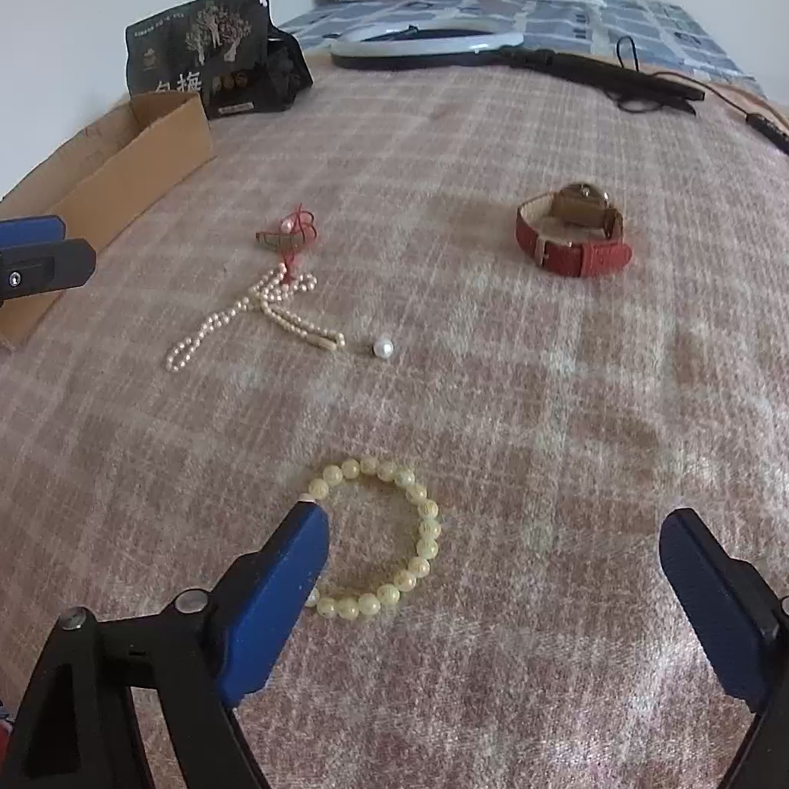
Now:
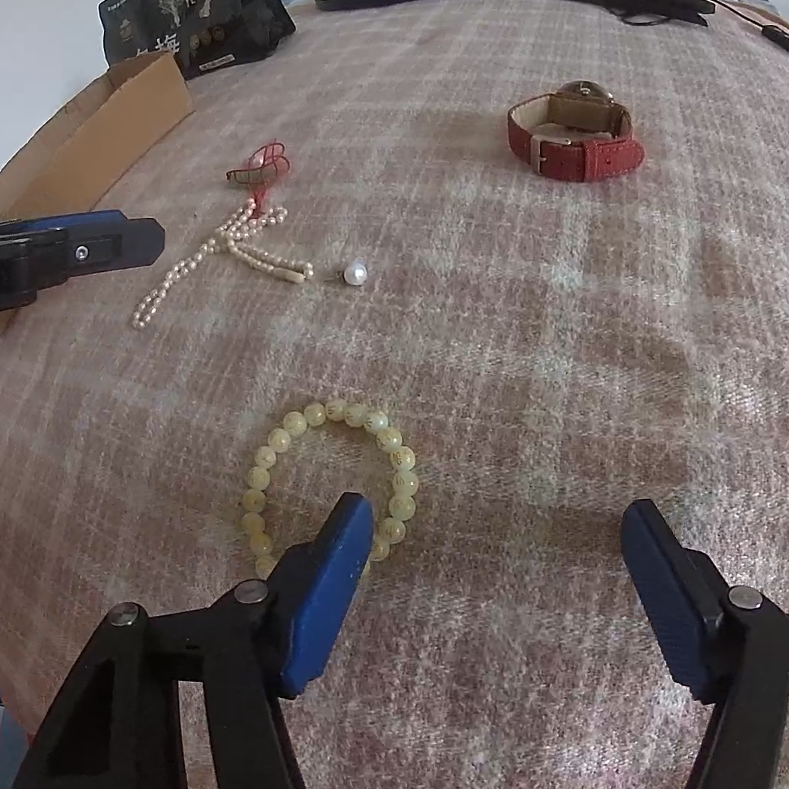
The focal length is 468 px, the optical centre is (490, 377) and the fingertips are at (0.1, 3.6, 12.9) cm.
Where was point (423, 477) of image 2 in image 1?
[444, 524]
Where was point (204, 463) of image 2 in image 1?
[245, 503]
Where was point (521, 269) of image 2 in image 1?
[525, 355]
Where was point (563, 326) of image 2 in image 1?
[558, 407]
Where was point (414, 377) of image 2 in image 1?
[436, 442]
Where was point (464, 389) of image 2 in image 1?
[478, 455]
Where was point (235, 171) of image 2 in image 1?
[264, 233]
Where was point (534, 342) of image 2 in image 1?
[535, 419]
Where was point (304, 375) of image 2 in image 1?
[339, 434]
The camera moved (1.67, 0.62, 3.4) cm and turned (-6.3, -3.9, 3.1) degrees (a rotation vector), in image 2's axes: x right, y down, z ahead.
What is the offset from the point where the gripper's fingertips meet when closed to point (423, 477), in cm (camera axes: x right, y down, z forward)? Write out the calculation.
In image 1: (444, 524)
Lens distortion: small
Without the rotation = (444, 524) rotated by (6.3, 3.9, -3.1) degrees = (483, 470)
Disparity in x = 483 - 423 = 60 px
Pixels from centre = 483 - 490 = -7 px
Depth = (focal length * move right - pixels from centre * move ahead) / disparity = (468 * 1.67 - (-7) * 3.4) / 60 = (781.56 - (-23.8)) / 60 = 805.36 / 60 = 13.4 cm
Right of the camera = (x - centre x) * depth / focal length = (423 - 490) * 13.4 / 468 = -1.9 cm
Down from the camera = (y - centre y) * depth / focal length = (477 - 377) * 13.4 / 468 = 2.9 cm
Offset = (right, down, depth) - fingertips = (-1.9, 2.9, 13.4) - (0.1, 3.6, 12.9) = (-2.0, -0.7, 0.5) cm
Between the fingers? maybe
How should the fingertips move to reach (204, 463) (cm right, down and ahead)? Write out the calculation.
In image 1: (245, 503)
Lens distortion: too large to triangulate
Depth by eye ≈ 14.0 cm
Right of the camera ≈ -10.0 cm
Down from the camera ≈ 3.0 cm
Offset = (right, down, depth) - fingertips = (-10.0, 3.0, 14.0) - (0.1, 3.6, 12.9) = (-10.1, -0.6, 1.1) cm
Between the fingers? no
